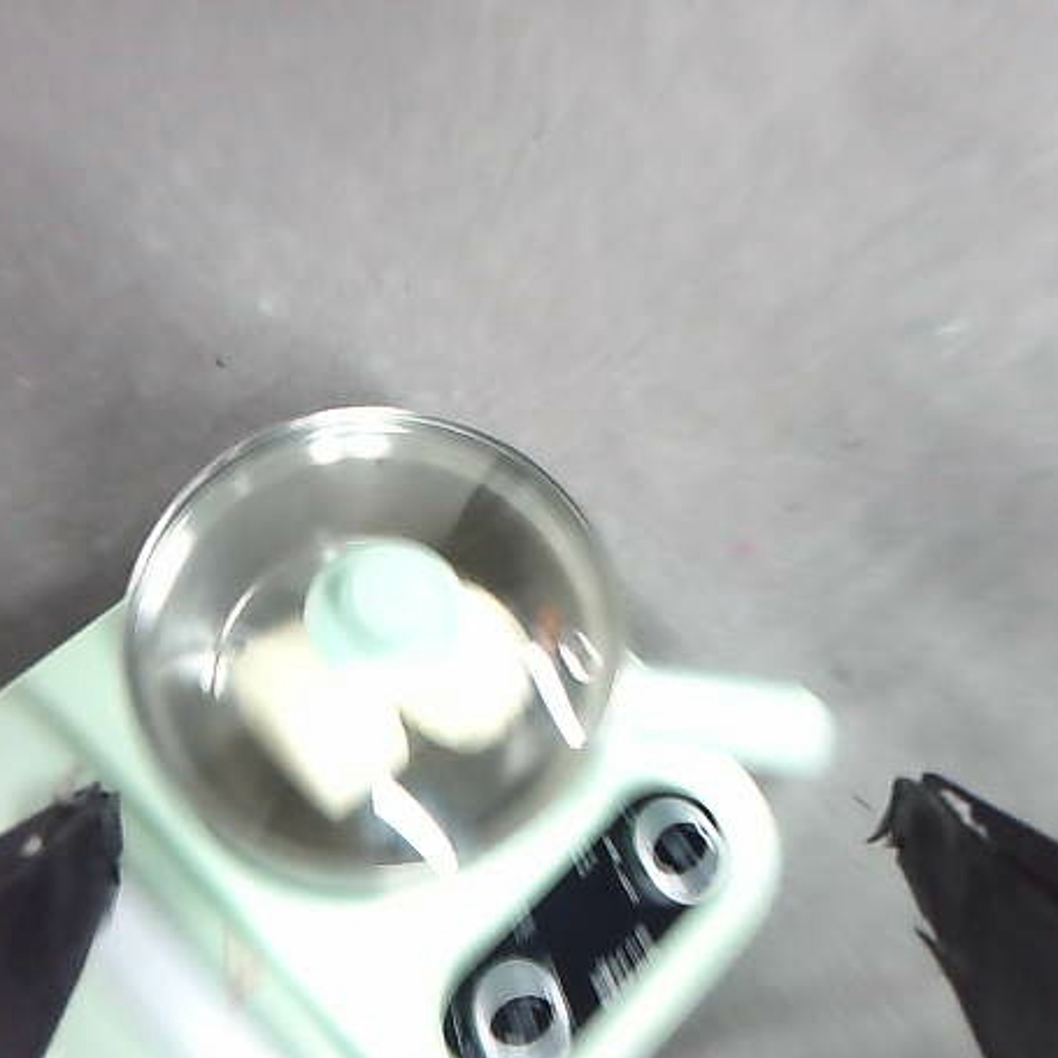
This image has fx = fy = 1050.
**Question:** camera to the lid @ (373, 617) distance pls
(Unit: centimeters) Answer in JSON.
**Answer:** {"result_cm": 28.6}

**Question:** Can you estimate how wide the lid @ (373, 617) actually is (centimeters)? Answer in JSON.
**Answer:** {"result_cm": 14.7}

